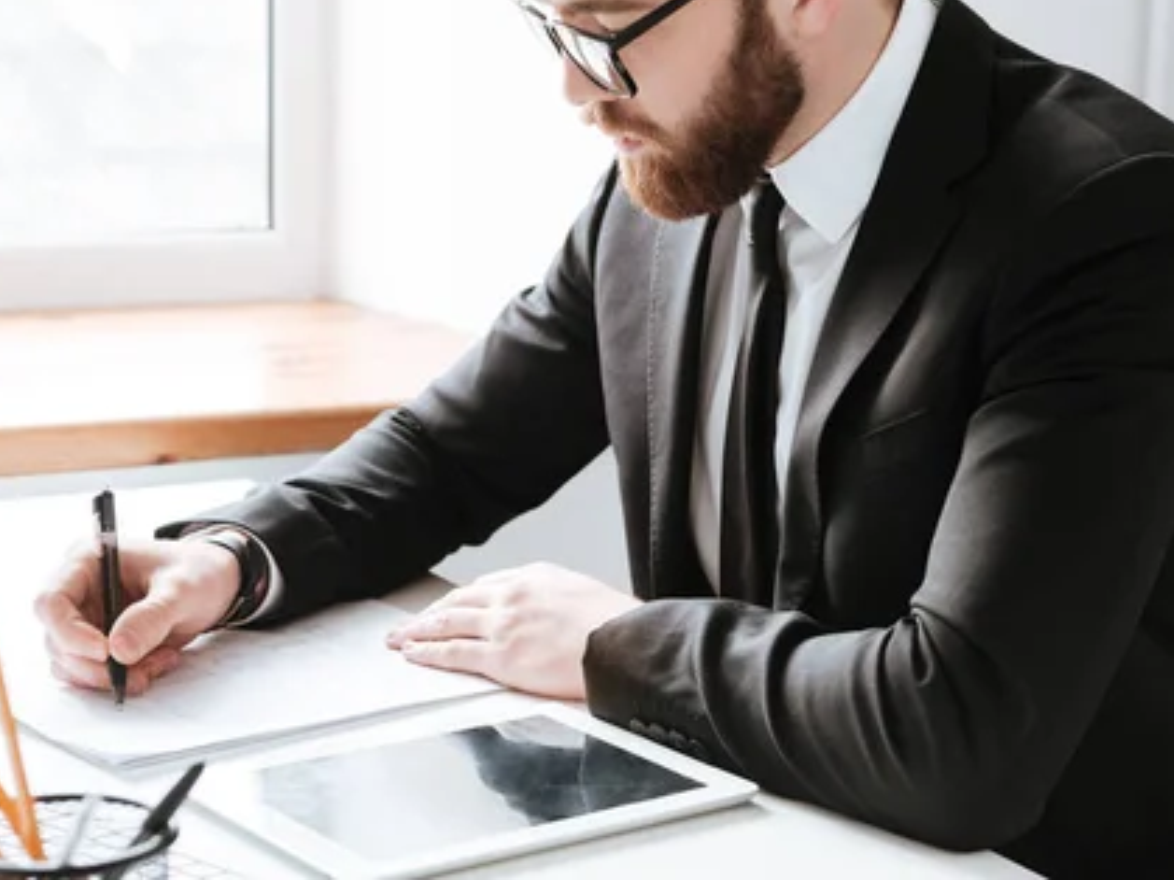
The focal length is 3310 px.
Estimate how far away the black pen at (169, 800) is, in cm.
141.2
